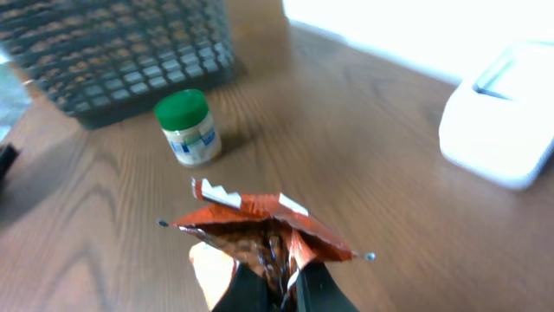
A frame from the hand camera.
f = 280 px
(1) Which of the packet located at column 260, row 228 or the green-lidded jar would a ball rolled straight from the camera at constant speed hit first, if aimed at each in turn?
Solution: The packet
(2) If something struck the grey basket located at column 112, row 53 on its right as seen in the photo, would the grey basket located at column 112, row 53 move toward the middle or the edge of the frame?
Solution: The edge
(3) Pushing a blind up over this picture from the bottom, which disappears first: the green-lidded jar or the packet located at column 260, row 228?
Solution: The packet
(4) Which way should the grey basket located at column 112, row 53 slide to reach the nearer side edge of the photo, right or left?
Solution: Left
